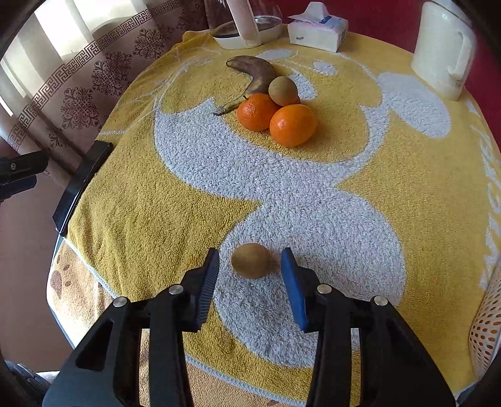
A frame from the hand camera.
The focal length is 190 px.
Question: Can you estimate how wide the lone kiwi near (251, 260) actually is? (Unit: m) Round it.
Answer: 0.03

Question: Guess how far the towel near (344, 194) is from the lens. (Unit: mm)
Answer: 145

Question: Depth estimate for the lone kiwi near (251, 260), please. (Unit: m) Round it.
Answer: 0.12

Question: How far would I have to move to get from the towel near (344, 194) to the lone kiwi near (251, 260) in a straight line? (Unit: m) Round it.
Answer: 0.09

